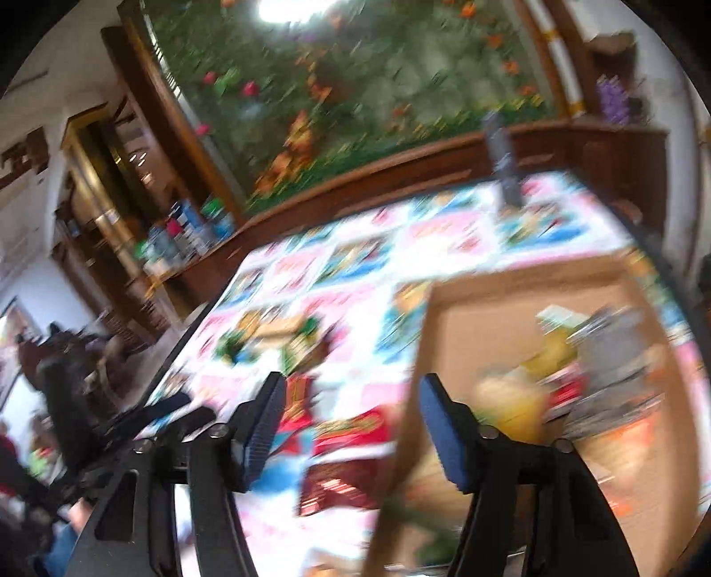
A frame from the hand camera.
Input: what is distance between pixel <192, 374> and pixel <524, 198>
Give it in mm.
Output: ~624 mm
Input: Estimate depth: pixel <275, 293>. Give it in mm.
Output: ~481 mm
Input: Distance to pixel <357, 224> exceeds distance to pixel <524, 198> by how much, in mm?
Output: ~182 mm
Input: is pixel <130, 357> further away than 6600 mm from cam
Output: no
Input: does pixel <192, 374> sit further than 200 mm away from the lens
Output: yes
Input: What depth does the camera see pixel <362, 284> at, in mm?
Output: ~370 mm
Input: Give me the depth of pixel <424, 290>. Give it in mm.
Output: ~304 mm
Input: Distance of pixel <362, 284> relative to pixel <275, 293>, in mm?
Output: ~190 mm
